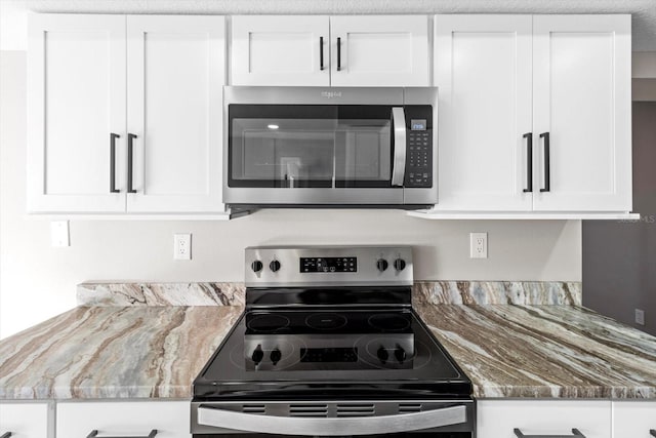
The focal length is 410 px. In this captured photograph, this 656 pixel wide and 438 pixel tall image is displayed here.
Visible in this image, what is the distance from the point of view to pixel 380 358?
128 centimetres

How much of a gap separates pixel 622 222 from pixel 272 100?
246 centimetres

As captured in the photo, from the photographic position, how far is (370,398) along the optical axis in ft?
3.61

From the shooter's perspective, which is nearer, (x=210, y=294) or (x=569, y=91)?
(x=569, y=91)

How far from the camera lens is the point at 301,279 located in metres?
1.77

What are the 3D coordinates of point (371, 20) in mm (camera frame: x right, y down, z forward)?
(158, -723, 1504)

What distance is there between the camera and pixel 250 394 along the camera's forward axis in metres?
1.10

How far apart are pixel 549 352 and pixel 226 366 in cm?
100

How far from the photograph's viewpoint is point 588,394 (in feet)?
3.57

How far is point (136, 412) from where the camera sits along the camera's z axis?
111cm

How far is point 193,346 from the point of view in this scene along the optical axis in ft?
4.45

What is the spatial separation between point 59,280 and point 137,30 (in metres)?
1.15

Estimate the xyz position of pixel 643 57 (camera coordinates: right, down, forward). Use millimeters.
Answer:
(1492, -762, 1958)

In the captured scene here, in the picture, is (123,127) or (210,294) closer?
(123,127)

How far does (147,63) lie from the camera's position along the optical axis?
1500 millimetres

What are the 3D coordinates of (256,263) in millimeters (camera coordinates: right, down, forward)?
(-304, 188, 1766)

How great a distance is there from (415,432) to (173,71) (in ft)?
4.64

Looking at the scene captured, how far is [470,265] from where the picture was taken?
1.88 meters

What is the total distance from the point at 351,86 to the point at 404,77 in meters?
0.20

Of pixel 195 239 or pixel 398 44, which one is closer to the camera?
pixel 398 44

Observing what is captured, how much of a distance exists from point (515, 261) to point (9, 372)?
1.90m
